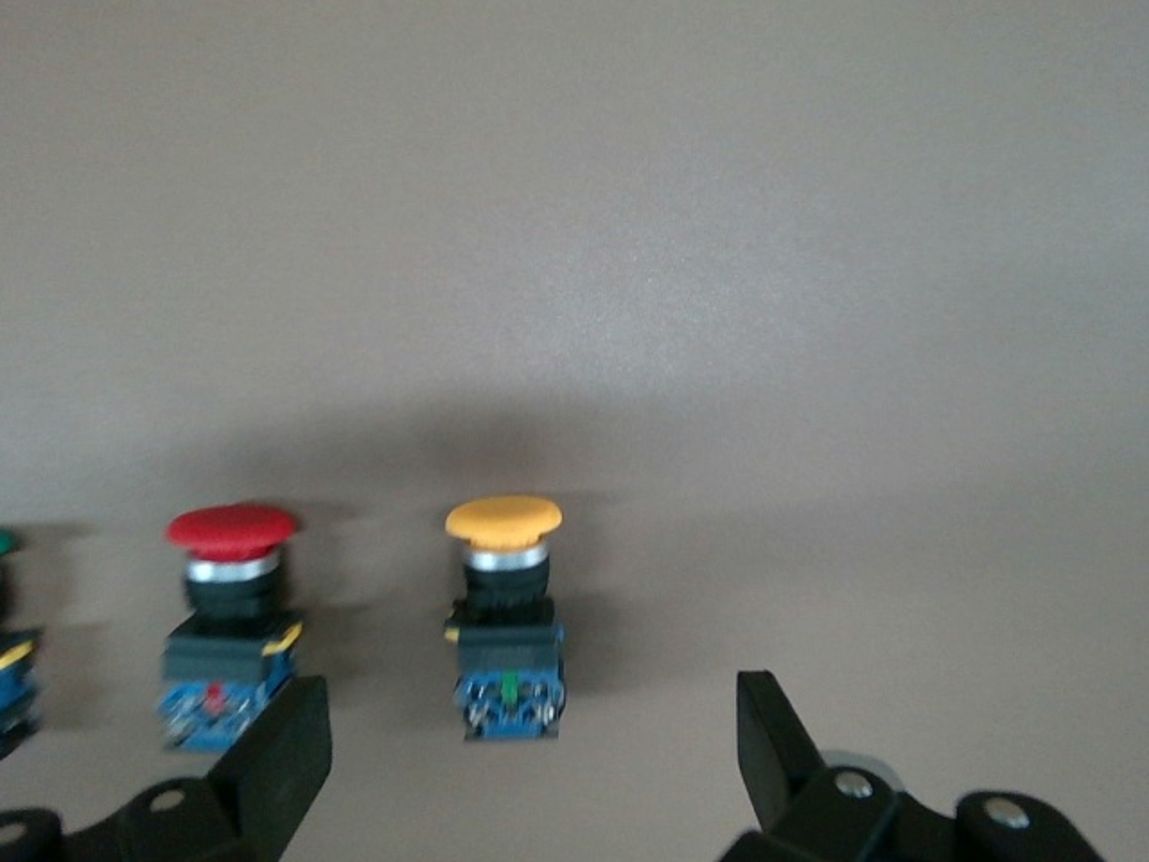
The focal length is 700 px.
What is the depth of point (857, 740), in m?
0.27
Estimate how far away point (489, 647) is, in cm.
23.6
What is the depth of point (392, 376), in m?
0.25
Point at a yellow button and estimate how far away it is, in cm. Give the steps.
Position in the image: (496, 525)
Opposite edges: (446, 528), (560, 519)
Apparent size = √((560 − 446)² + (528 − 519)²) = 114 px
Actual size ≈ 3.9 cm
Distance from the camera = focal length × actual size / apparent size = 700 × 3.9 / 114 = 23.9 cm
